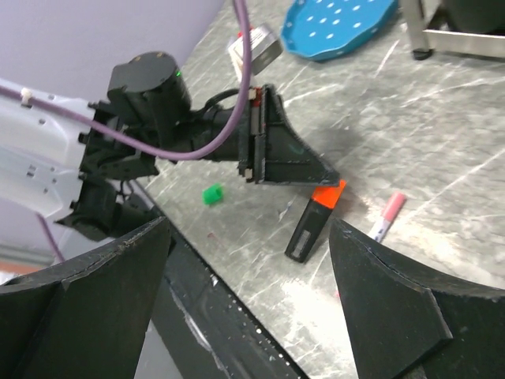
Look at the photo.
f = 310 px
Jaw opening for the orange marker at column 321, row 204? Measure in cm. 2.7 centimetres
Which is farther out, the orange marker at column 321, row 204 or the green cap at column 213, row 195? The green cap
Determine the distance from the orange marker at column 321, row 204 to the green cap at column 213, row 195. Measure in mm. 195 millimetres
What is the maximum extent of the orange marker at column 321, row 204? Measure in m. 0.092 metres
